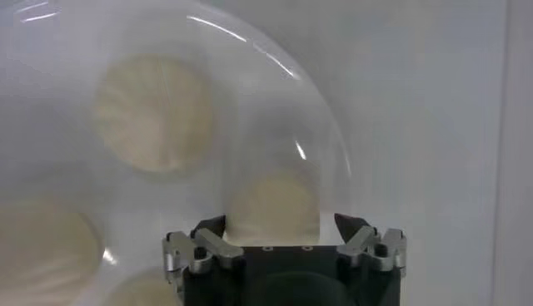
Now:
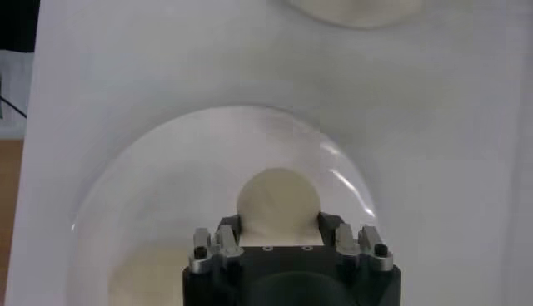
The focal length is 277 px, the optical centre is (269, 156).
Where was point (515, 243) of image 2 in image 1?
[505, 176]
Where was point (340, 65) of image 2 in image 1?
out of view
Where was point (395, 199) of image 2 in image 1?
[365, 128]
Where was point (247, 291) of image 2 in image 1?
on the gripper
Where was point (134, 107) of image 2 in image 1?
out of view
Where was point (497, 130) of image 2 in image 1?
[481, 42]
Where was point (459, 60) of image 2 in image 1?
out of view
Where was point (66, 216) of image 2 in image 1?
out of view
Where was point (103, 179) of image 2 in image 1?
out of view
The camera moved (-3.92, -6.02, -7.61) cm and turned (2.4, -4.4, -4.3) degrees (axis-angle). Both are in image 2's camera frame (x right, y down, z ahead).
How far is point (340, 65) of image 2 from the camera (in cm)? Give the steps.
In image 1: out of view, so can't triangulate
Estimated depth ≈ 31.3 cm
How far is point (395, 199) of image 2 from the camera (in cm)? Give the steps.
In image 1: (365, 128)
Lens distortion: small
Corrected for the turn = (365, 128) rotated by (-2.4, 4.4, 4.3) degrees = (391, 147)
Disparity in y = 147 - 199 = -52 px
Pixels from centre = 147 - 156 = -9 px
Depth = (focal length × move down - pixels from centre × move ahead) / disparity = (277 × (-6.02) - (-9) × (-7.61)) / (-52) = (-1667.54 - 68.49) / (-52) = -1736.03 / (-52) = 33.4 cm
